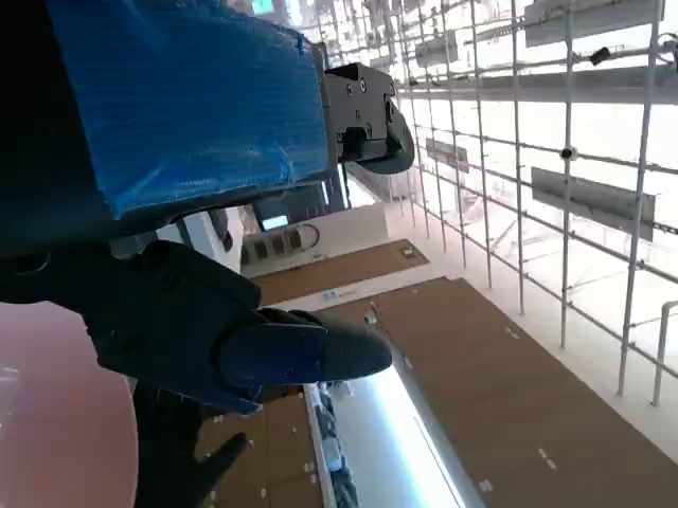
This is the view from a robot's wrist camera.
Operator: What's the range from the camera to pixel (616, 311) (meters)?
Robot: 3.059 meters
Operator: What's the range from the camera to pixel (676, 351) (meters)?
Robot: 2.647 meters
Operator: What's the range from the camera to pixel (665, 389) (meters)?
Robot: 2.600 meters
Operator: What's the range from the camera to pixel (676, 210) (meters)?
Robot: 2.492 meters
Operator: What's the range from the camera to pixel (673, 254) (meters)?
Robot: 2.612 meters
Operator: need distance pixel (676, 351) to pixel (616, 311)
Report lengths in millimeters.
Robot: 473 millimeters
